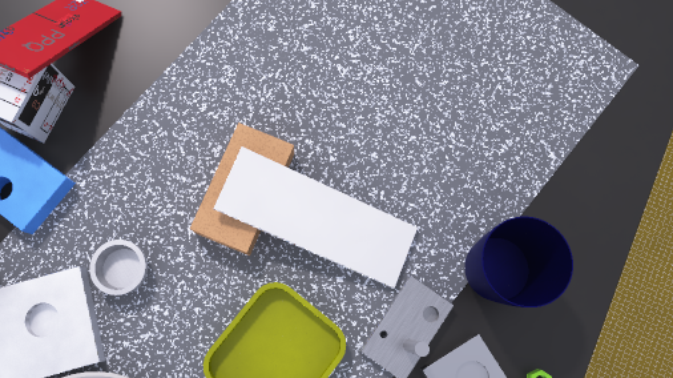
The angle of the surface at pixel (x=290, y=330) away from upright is 90 degrees.
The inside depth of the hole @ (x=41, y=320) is 0.8cm.
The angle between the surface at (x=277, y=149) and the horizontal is 0 degrees.
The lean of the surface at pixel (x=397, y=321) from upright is 90 degrees.
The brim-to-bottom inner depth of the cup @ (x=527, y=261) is 7.1cm.
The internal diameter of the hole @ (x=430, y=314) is 1.5cm.
